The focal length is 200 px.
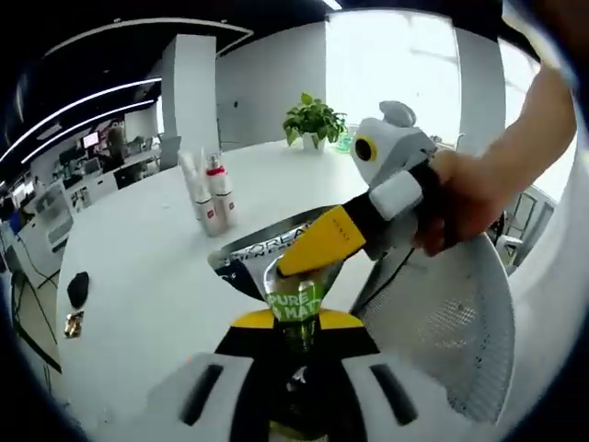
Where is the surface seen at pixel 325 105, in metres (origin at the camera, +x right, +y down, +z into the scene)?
(0.164, -0.692, 1.003)

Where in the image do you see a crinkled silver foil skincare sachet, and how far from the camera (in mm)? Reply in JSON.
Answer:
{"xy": [259, 264], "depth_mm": 126}

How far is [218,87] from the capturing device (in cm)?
294.0

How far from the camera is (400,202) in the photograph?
111mm

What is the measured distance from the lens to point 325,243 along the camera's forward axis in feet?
0.355

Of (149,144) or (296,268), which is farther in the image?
(149,144)

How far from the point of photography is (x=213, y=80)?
86.20 inches

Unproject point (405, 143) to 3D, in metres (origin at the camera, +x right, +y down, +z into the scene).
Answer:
(0.093, -0.068, 0.140)

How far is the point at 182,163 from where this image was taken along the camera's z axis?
1.034 feet

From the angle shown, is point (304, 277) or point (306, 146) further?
point (306, 146)

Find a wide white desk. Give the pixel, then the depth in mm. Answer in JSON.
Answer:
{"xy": [139, 277], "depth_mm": 266}

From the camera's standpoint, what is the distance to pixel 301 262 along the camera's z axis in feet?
0.351

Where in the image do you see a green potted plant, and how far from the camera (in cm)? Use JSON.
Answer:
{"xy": [315, 121], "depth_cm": 99.3}

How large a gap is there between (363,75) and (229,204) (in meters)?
2.486

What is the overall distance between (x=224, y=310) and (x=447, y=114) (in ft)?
8.388

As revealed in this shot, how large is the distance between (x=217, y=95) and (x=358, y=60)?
2.738 metres

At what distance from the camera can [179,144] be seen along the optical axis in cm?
167.6

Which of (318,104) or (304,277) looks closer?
(304,277)

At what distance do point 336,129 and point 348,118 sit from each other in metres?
1.493

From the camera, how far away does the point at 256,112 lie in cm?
282.3

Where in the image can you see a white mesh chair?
[442, 322]
